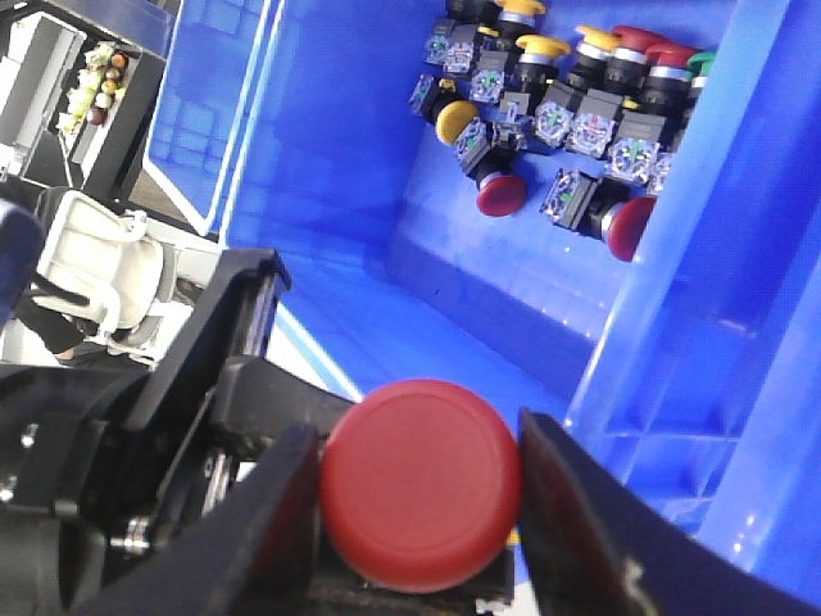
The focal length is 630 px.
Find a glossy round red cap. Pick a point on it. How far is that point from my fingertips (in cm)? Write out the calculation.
Where the fingertips would meet: pixel (419, 465), depth ~ 11.7 cm
Glossy round red cap: pixel (421, 480), depth ~ 10.3 cm
Forward = object depth - fingertip depth = 10.3 - 11.7 = -1.4 cm
Right of the fingertips ~ 0.0 cm
Down from the fingertips ~ -0.1 cm
Straight-line distance = sqrt(forward**2 + right**2 + down**2) = sqrt((-1.4)**2 + 0.0**2 + (-0.1)**2) = 1.4 cm
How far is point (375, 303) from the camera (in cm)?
47.1
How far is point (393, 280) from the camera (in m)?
0.557
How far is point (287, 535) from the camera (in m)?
0.089
